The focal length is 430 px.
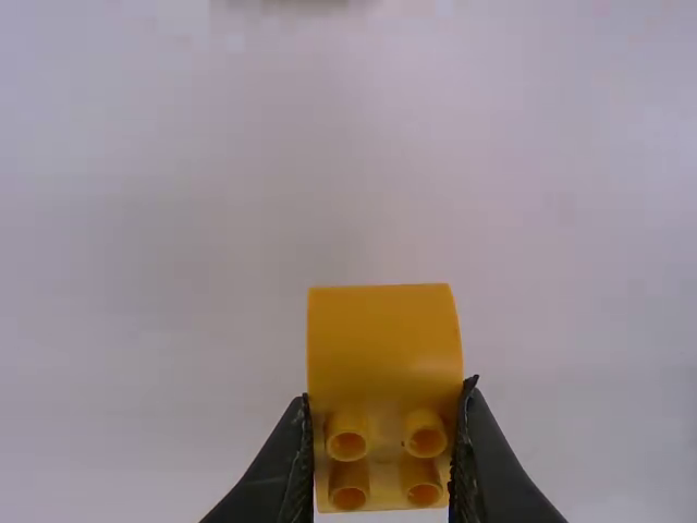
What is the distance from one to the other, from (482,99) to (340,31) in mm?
55

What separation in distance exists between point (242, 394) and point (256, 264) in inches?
2.69

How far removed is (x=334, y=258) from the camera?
17.3 cm

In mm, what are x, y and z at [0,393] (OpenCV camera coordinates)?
(-160, 58, 189)

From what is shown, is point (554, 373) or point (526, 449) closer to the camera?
point (554, 373)

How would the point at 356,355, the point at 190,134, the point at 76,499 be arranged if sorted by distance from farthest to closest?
1. the point at 76,499
2. the point at 190,134
3. the point at 356,355

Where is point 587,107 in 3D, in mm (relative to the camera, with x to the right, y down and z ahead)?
(85, -58, 155)

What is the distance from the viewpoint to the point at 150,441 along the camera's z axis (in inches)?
8.15

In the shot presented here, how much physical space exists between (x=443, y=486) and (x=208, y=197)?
0.126 metres

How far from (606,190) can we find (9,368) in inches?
10.37

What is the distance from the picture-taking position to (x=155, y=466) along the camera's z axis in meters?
0.214

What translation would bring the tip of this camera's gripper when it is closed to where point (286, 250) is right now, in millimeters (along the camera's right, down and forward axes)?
(-29, -41, 75)

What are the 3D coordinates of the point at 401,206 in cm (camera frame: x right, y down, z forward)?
(1.7, -2.3, 16.6)

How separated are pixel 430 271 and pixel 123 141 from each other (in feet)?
0.413

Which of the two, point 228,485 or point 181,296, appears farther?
point 228,485

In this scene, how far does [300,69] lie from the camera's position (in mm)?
143

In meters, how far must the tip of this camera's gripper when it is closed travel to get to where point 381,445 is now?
0.025

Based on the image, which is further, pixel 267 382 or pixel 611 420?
pixel 611 420

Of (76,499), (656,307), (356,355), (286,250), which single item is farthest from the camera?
(76,499)

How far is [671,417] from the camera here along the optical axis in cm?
22.8

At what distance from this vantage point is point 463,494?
67 mm

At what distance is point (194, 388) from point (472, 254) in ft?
0.455

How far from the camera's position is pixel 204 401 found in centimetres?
19.9

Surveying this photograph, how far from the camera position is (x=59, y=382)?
0.189 metres

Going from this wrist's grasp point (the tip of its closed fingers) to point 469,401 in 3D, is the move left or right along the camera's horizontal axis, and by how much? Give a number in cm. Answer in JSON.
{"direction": "right", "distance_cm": 2.0}

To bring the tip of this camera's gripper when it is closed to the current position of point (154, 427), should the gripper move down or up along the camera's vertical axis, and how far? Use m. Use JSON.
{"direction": "down", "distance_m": 0.044}

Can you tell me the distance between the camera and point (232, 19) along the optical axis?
0.444 feet
